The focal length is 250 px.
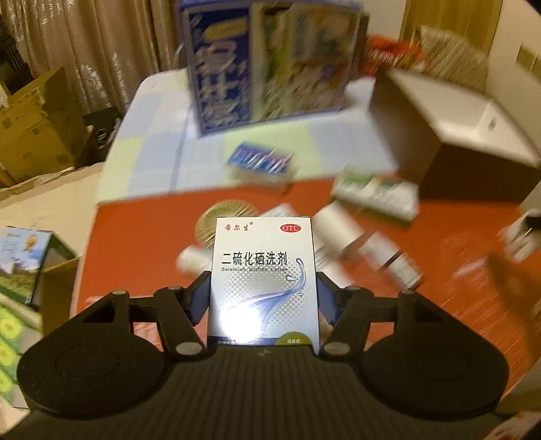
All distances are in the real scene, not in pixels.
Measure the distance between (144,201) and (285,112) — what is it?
0.906ft

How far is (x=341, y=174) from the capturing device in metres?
0.320

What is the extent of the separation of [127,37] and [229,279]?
1558 millimetres

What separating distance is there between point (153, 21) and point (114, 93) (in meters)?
0.553

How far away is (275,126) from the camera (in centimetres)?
42.0

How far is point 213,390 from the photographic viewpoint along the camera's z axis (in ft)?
0.150

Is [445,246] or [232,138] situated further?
[232,138]

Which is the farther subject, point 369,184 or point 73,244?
point 73,244

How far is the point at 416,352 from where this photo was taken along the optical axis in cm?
5.1

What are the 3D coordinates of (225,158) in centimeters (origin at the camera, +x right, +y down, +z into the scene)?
(-5.7, -8.6, 37.2)

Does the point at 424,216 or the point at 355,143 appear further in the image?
the point at 355,143

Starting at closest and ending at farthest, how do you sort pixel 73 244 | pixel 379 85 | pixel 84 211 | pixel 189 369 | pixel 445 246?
1. pixel 189 369
2. pixel 445 246
3. pixel 379 85
4. pixel 73 244
5. pixel 84 211

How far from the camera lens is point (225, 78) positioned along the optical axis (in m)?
0.329

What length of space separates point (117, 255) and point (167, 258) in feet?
0.234

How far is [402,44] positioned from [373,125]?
0.316 metres

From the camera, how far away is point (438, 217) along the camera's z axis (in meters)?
0.313

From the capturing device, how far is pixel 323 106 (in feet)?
1.416

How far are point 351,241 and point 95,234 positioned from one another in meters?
0.326

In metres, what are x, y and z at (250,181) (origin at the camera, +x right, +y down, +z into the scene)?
(-0.017, -0.044, 0.331)

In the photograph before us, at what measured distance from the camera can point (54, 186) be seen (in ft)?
2.339

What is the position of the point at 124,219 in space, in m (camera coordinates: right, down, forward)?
(-0.191, 0.006, 0.308)

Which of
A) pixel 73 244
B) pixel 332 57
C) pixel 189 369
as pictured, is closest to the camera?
pixel 189 369

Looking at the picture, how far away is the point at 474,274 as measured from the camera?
0.254 metres
